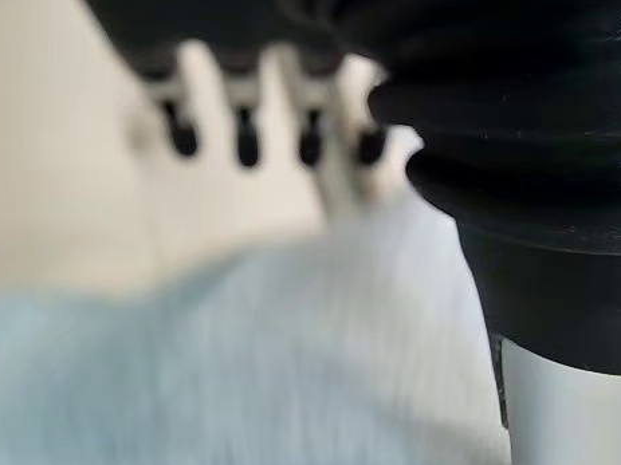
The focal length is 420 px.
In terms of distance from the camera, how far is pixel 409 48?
63mm

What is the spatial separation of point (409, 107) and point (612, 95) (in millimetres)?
26

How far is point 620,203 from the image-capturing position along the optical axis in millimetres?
62

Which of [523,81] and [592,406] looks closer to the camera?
[523,81]

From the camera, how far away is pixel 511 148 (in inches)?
2.54

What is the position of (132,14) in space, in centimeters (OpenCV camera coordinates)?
(-3.9, -4.8, 9.2)

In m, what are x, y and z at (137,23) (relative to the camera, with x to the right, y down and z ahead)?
(-0.039, -0.047, 0.094)

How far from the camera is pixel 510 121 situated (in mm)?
58

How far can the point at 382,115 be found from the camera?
0.072 m

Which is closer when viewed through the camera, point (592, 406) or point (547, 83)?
point (547, 83)

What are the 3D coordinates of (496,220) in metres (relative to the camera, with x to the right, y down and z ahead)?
(0.030, -0.002, 0.069)

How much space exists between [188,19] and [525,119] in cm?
7.4

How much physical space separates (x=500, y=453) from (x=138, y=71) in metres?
0.161

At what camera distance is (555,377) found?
0.087 meters

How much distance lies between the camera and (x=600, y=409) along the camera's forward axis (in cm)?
8.6

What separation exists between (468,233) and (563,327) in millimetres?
24

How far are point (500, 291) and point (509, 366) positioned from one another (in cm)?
2.2

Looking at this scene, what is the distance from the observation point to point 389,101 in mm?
70

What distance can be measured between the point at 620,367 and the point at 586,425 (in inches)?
0.70

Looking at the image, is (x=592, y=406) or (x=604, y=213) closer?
(x=604, y=213)

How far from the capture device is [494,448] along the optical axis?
0.139 metres
